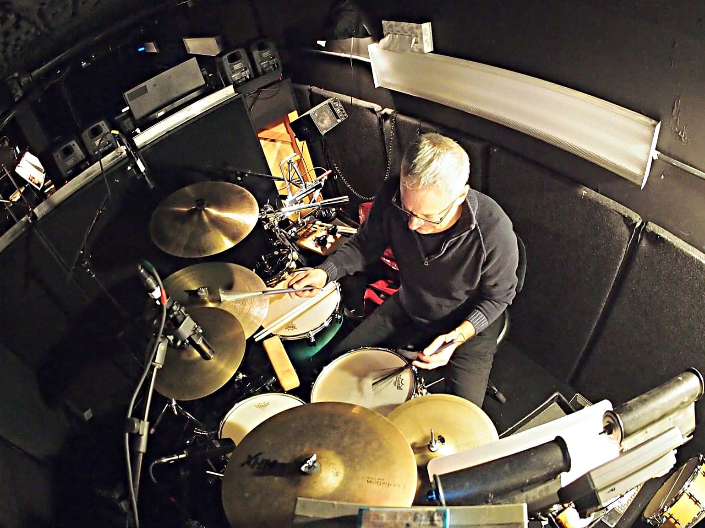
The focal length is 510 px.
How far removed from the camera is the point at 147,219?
2.81m

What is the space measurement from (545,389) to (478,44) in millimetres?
1690

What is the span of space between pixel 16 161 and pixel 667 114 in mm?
2510

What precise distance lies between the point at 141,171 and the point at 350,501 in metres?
2.22

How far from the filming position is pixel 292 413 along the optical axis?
1595 millimetres

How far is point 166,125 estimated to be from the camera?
2.84 metres

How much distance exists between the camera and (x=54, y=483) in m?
1.78

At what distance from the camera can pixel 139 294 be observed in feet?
8.98

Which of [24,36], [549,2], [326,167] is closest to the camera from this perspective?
[24,36]

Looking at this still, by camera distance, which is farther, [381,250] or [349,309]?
[349,309]

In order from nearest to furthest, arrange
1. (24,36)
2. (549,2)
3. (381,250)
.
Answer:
1. (24,36)
2. (549,2)
3. (381,250)

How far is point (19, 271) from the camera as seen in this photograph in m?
2.21

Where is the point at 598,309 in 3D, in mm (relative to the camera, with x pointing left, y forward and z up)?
(-1089, 2240, -200)

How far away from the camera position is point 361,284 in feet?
9.64

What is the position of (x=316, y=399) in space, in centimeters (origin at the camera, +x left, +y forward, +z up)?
(14, 202, -54)

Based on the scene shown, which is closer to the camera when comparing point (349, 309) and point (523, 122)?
point (523, 122)

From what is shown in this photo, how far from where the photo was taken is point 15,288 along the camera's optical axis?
2123mm

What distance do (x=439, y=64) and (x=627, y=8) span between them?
91 cm

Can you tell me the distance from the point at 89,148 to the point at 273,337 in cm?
131

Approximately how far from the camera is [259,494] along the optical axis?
147 cm

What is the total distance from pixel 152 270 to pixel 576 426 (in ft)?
4.23

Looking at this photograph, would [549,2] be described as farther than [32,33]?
Yes

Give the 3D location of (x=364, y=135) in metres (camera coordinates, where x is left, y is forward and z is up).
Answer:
(-0.07, 3.08, 0.78)
